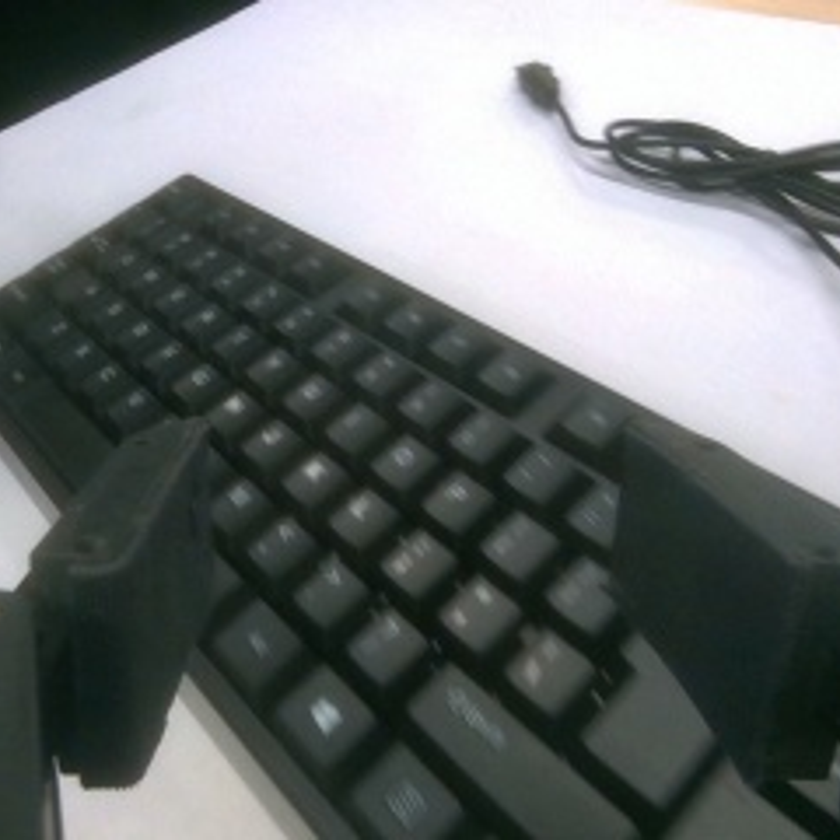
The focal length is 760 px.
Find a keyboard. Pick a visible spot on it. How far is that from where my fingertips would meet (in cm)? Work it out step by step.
Where the fingertips would meet: at (405, 464), depth ≈ 11.2 cm
Keyboard: at (432, 677), depth ≈ 15.9 cm
Ahead = object depth − fingertip depth = 15.9 − 11.2 = 4.7 cm
Right of the fingertips ≈ 0.9 cm
Down from the fingertips ≈ 4.7 cm
Straight-line distance = √(ahead² + right² + down²) = √(4.7² + 0.9² + 4.7²) = 6.7 cm
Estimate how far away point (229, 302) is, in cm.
26.1
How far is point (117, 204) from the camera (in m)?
0.362
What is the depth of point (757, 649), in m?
0.073
